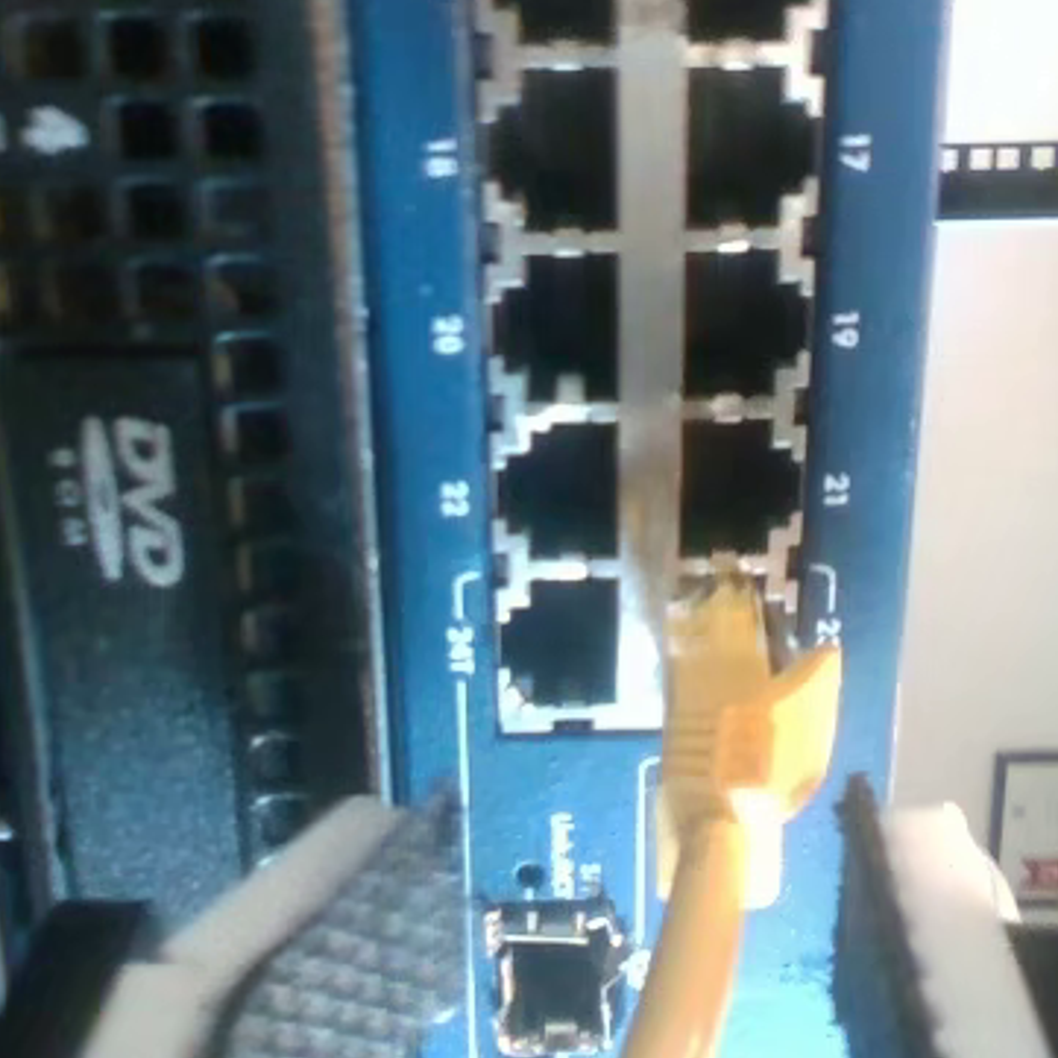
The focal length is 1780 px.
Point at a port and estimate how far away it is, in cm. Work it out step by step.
Pixel: (558, 948)
Edges: (496, 981), (619, 973)
Size in pixels = sqrt((619 - 496)**2 + (981 - 973)**2) = 123 px
Real size ~ 1.1 cm
Depth = focal length * real size / size in pixels = 1780 * 1.1 / 123 = 15.9 cm
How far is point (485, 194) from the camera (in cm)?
13.5
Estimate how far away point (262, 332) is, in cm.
12.8
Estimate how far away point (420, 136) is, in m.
0.132
